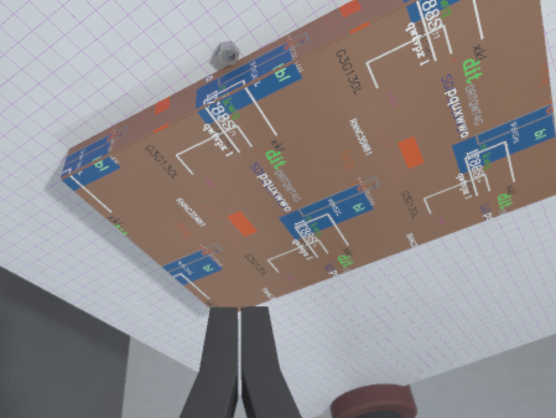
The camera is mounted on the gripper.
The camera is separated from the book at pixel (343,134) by 25 centimetres.
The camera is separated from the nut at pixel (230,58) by 24 centimetres.
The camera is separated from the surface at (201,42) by 23 centimetres.
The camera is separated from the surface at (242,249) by 31 centimetres.
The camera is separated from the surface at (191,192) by 27 centimetres.
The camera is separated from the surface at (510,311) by 45 centimetres.
